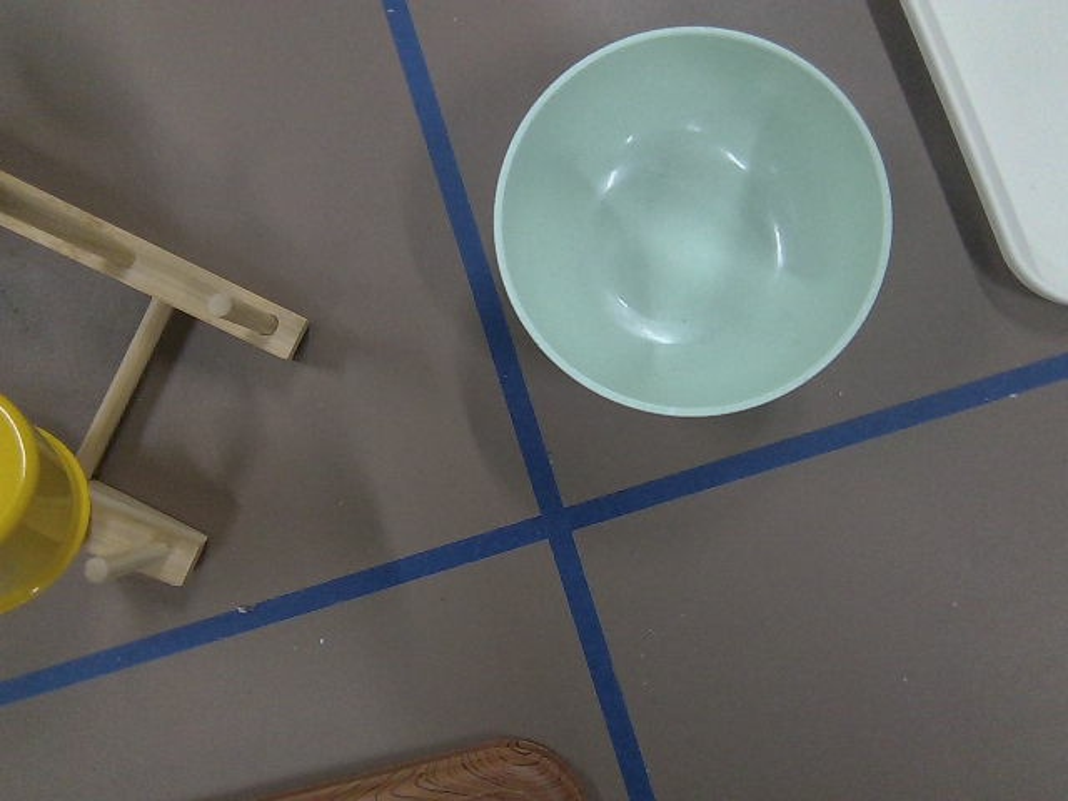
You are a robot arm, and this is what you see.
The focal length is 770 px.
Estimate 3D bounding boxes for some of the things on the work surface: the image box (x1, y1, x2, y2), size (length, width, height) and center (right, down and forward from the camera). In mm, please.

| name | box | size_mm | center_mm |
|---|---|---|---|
| light green bowl | [494, 28, 891, 416] | [129, 129, 57] | [54, -60, 292] |

